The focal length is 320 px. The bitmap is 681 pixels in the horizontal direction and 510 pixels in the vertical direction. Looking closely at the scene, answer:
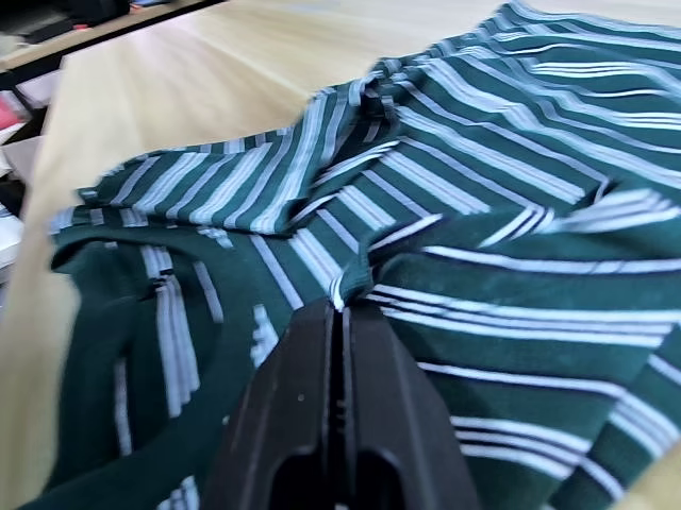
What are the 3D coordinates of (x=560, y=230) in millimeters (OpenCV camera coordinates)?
(75, -15, 111)

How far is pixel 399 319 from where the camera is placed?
4.04 inches

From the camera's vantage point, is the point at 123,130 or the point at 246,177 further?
the point at 123,130

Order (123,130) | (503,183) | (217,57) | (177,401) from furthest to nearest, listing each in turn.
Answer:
(217,57) → (123,130) → (503,183) → (177,401)

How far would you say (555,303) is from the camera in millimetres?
96

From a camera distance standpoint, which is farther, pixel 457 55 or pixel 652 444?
pixel 457 55

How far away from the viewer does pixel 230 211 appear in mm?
170

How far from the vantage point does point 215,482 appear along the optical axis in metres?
0.053

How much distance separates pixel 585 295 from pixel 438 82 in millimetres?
179

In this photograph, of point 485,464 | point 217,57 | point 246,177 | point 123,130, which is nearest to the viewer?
point 485,464

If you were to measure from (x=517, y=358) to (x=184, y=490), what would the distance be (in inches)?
3.81

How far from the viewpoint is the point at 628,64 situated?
0.608ft

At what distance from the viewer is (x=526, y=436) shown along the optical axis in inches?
3.17

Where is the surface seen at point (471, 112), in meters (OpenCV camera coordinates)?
(0.078, -0.096, 0.192)

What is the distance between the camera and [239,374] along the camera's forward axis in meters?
0.107

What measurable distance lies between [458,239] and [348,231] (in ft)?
0.169

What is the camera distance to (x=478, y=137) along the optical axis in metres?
0.175

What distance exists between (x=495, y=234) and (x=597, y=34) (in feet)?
0.753

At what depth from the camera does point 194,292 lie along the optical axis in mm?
139

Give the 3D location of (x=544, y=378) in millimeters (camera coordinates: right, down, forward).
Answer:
(55, 28, 87)

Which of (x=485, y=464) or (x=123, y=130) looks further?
(x=123, y=130)

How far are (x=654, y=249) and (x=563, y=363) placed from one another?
0.051 metres

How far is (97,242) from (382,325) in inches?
6.51
